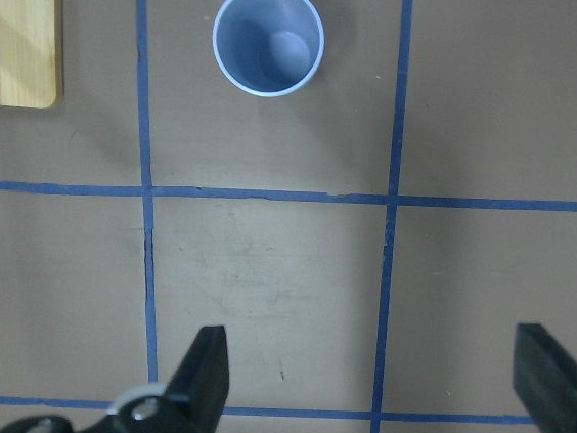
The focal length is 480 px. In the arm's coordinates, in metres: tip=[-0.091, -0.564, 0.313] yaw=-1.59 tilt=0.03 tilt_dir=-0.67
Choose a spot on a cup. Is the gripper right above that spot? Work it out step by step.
Cup: pixel (269, 35)
Spot straight below the gripper: (349, 198)
Gap right in the image ≈ -0.071 m
Gap up in the image ≈ 0.152 m
Image right, in the arm's axes = (cos(yaw), sin(yaw)) = (cos(-1.59), sin(-1.59)) = (-0.019, -1.000)
Image up, in the arm's axes = (-sin(yaw), cos(yaw)) = (1.000, -0.019)
Move = gap right * image right + gap up * image up = -0.071 * (-0.019, -1.000) + 0.152 * (1.000, -0.019) = (0.153, 0.068) m
Target = tip + move = (-0.091, -0.564) + (0.153, 0.068) = (0.062, -0.496) m
Length of the move = sqrt(0.153^2 + 0.068^2) = 0.167 m
Lined up (within 0.02 m)? 0.167 >= 0.02, so no
